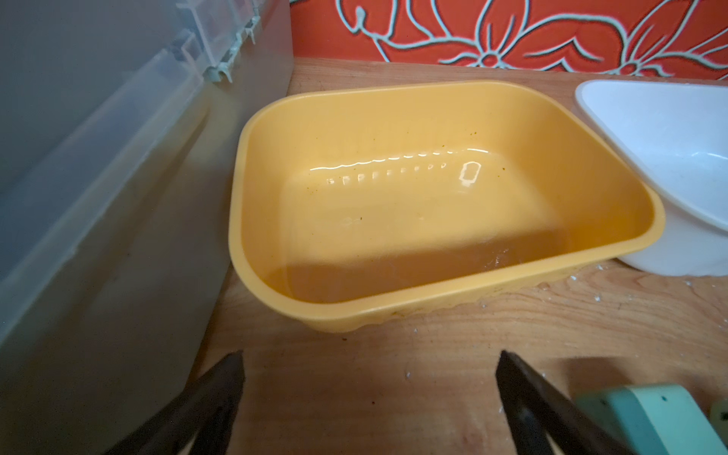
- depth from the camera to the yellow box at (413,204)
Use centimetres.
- 22.2cm.
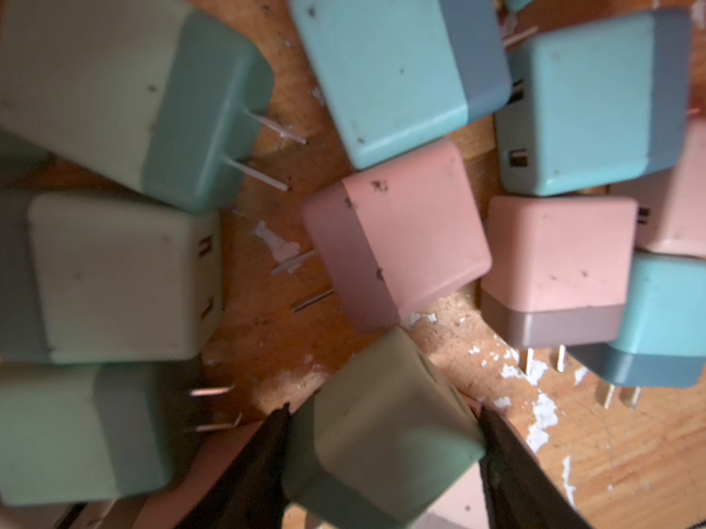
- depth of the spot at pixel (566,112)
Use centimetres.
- 7.4cm.
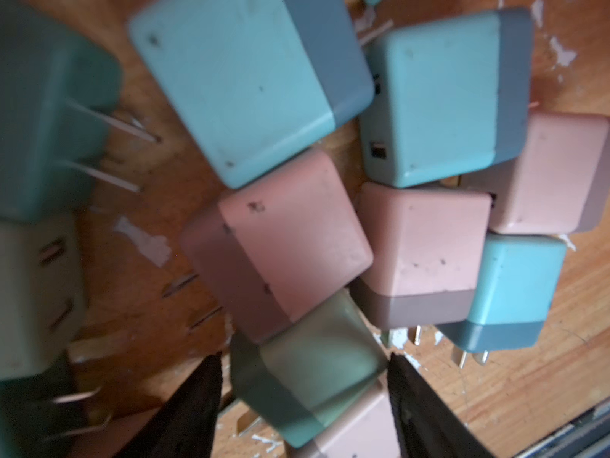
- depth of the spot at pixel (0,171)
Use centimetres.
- 5.1cm.
